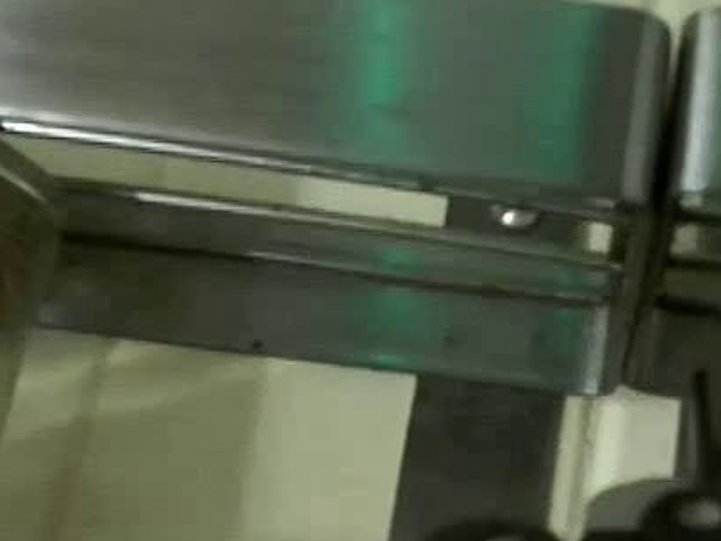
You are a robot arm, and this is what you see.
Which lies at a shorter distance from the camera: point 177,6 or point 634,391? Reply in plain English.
Measured from the camera, the closer of point 177,6 and point 634,391 is point 177,6.
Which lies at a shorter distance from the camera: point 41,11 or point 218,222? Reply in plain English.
Measured from the camera, the closer of point 41,11 and point 218,222 is point 41,11.
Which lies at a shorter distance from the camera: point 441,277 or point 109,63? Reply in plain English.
Measured from the camera, the closer of point 441,277 and point 109,63 is point 109,63.
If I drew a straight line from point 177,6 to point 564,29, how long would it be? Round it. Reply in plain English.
A straight line from point 177,6 to point 564,29 would be 4 centimetres long.
